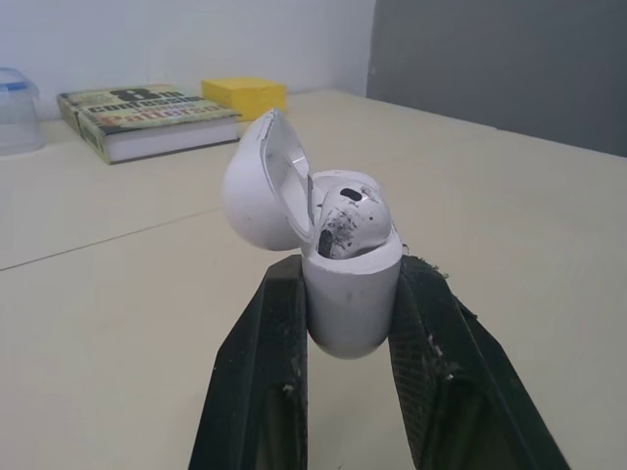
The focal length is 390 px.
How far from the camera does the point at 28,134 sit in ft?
1.353

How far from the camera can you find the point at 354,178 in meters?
0.079

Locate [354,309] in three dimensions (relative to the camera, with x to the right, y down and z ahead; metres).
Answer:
(0.008, 0.014, 0.074)

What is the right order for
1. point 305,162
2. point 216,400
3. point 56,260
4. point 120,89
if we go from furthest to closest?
1. point 120,89
2. point 56,260
3. point 305,162
4. point 216,400

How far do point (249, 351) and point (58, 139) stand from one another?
51.3 centimetres

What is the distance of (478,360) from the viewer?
6.2 cm

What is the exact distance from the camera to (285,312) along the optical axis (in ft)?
0.218

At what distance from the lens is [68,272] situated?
23.7 cm

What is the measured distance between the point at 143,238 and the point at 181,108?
273mm

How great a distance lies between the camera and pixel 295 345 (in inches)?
2.46

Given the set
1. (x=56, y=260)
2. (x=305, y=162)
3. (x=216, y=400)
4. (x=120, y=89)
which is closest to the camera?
(x=216, y=400)

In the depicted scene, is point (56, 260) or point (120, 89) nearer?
point (56, 260)

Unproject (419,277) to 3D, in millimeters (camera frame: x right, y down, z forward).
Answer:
(20, 8, 74)

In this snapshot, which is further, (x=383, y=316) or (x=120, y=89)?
(x=120, y=89)

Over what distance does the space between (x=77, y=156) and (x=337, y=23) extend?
0.623m

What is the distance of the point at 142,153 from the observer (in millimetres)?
417

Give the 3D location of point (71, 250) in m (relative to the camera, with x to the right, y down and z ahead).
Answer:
(-0.168, 0.009, 0.259)

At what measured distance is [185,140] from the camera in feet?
1.460

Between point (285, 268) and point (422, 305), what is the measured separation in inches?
1.09

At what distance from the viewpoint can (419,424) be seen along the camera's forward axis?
6.7cm

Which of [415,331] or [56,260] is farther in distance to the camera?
[56,260]
